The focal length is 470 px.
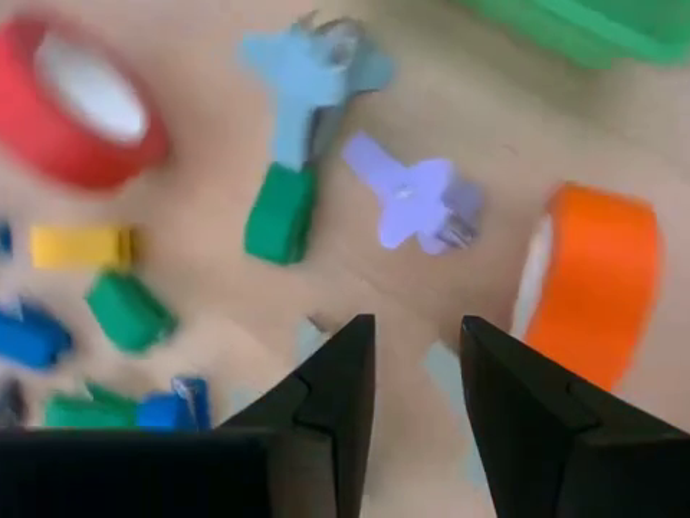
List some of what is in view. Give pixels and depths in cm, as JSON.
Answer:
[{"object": "red tape roll", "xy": [58, 100], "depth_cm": 15.7}, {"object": "pale blue stapler remover", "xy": [309, 72], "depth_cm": 14.2}, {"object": "orange tape roll", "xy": [590, 281], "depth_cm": 11.3}, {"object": "lilac stapler remover", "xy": [416, 194], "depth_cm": 14.2}]

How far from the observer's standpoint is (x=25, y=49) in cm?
15.5

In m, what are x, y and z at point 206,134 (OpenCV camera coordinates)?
(-0.058, -0.052, 0.201)

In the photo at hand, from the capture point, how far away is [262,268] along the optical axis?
0.200m

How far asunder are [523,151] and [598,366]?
85 mm

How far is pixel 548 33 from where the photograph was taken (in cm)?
13.9

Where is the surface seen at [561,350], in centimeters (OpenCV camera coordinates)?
(5.7, 2.4, 11.9)

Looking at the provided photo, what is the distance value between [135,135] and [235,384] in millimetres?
110

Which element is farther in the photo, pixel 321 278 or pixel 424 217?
pixel 321 278

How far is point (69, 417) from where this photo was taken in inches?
8.10

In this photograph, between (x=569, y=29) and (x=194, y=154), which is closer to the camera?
(x=569, y=29)

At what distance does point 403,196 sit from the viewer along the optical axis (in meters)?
0.146

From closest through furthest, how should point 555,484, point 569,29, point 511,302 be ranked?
point 555,484, point 569,29, point 511,302

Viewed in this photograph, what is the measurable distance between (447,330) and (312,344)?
0.181 ft

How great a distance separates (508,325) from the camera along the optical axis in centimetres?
17.5

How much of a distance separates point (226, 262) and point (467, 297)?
10.2 cm

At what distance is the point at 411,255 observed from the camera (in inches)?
7.17

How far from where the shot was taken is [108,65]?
19.7 centimetres
